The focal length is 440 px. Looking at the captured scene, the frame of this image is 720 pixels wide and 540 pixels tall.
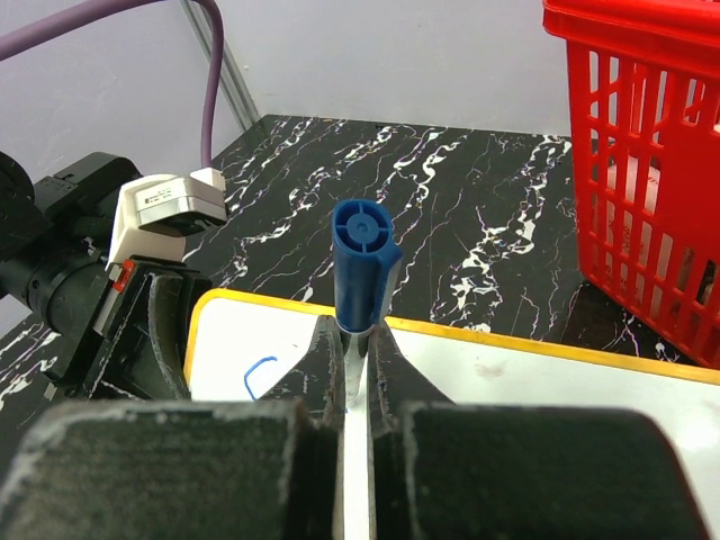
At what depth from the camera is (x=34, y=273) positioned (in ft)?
0.930

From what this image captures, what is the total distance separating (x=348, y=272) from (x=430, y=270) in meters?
0.372

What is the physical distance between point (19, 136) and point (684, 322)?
720 mm

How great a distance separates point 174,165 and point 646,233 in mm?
677

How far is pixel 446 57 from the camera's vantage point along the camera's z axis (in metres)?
0.564

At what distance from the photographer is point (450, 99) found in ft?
1.983

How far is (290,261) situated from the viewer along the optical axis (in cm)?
51.1

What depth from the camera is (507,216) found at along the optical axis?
47.8 centimetres

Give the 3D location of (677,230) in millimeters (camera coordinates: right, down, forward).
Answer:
(188, -27, 262)

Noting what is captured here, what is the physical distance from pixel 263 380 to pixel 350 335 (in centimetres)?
15.5

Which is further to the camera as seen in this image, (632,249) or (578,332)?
(578,332)

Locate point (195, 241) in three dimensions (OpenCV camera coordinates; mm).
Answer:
(-224, -44, 583)

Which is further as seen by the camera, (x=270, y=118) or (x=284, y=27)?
(x=270, y=118)

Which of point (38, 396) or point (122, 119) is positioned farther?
point (122, 119)

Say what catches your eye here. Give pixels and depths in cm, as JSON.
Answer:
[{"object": "blue marker", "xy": [361, 266], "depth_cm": 8.2}]

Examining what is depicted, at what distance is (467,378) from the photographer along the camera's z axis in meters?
0.205

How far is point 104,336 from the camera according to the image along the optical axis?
0.848 feet

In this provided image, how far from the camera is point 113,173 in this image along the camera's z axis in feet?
1.052
